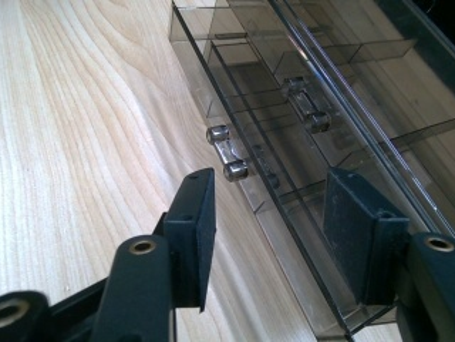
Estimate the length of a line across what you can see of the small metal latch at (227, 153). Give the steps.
Actual span ≈ 3.4 cm
Edge pixels: (215, 127), (240, 179)
Span in the image = √((240 - 215)² + (179 - 127)²) = 58 px
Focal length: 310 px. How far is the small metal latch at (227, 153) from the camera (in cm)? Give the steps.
Distance = focal length · actual span / span in the image = 310 · 3.4 / 58 = 18.2 cm
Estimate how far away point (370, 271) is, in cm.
7.4
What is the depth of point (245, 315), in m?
0.190
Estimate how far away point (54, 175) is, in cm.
19.6
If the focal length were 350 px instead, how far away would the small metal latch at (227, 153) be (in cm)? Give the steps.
Distance = focal length · actual span / span in the image = 350 · 3.4 / 58 = 20.5 cm
